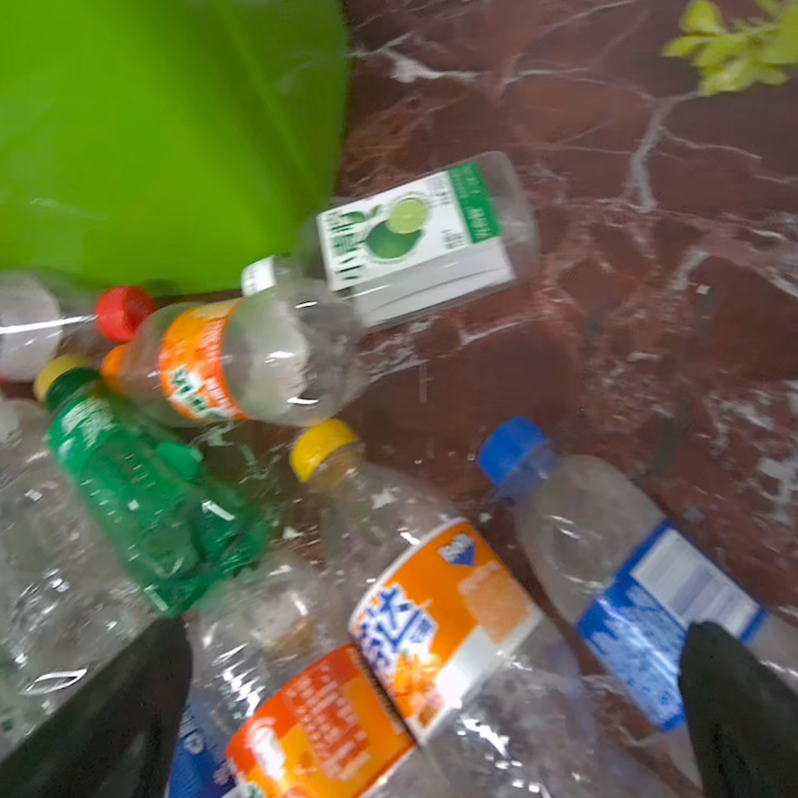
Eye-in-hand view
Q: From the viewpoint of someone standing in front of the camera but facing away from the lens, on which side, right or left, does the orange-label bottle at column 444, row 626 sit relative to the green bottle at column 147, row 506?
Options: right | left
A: right
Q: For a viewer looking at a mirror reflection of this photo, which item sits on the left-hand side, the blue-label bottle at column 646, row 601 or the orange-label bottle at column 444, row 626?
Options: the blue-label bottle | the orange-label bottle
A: the blue-label bottle
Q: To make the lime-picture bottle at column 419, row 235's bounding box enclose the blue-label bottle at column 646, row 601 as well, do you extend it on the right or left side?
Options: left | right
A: right
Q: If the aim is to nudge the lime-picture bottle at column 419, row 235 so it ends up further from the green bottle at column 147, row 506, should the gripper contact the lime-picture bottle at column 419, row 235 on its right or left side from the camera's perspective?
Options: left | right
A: left
